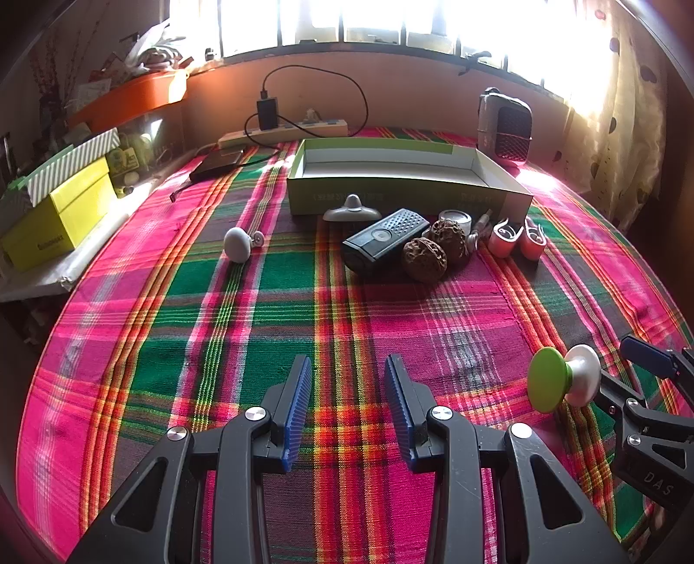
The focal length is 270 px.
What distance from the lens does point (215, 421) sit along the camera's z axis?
0.346 feet

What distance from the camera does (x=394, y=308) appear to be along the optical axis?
0.508 feet

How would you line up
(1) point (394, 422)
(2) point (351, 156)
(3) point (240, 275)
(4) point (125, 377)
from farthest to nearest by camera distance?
1. (2) point (351, 156)
2. (3) point (240, 275)
3. (4) point (125, 377)
4. (1) point (394, 422)

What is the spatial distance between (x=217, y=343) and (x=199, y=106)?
2.068ft

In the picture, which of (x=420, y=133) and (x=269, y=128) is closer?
(x=269, y=128)

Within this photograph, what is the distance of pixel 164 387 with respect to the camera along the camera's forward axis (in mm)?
115

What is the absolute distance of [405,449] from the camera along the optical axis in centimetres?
7.1

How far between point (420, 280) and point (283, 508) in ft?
0.474

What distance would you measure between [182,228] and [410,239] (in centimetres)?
21.5

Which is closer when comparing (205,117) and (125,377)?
(125,377)

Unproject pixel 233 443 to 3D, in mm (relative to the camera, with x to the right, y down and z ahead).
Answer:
(-32, 42, 62)

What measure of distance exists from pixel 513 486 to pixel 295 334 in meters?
0.123

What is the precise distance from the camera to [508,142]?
0.335 meters

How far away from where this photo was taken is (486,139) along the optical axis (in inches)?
13.63

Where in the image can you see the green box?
(408, 174)

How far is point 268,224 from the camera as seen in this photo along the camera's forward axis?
22.0 cm

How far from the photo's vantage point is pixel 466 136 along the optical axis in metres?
0.547

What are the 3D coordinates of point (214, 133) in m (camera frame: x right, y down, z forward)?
(-0.319, -0.390, 0.502)
